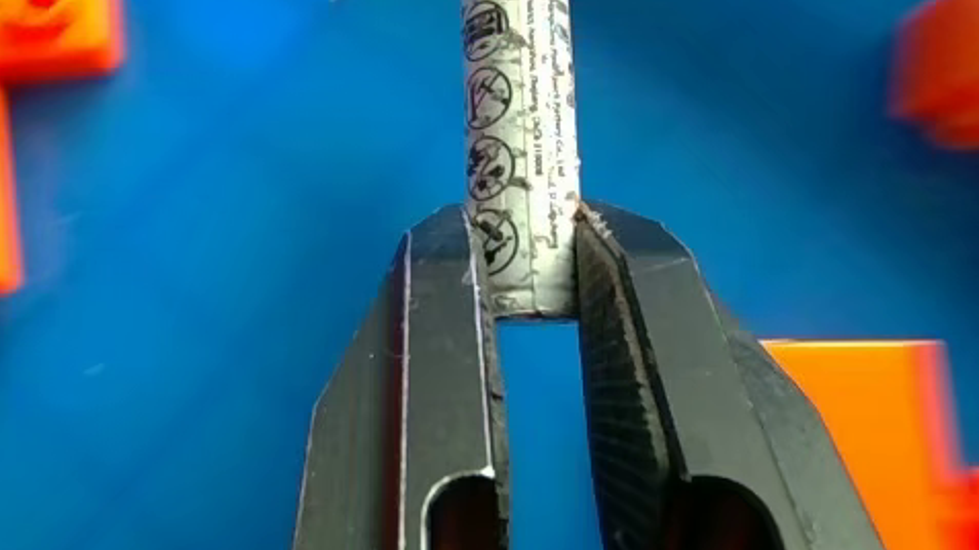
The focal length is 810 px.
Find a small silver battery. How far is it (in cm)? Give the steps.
Location: (518, 113)
Edges: (466, 126), (575, 123)
Size in pixels = sqrt((575 - 466)^2 + (126 - 123)^2) = 109 px
Real size: about 1.4 cm
Depth = focal length * real size / size in pixels = 810 * 1.4 / 109 = 10.4 cm
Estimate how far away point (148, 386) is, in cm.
12.1
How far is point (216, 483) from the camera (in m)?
0.117
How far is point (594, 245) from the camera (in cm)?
8.8
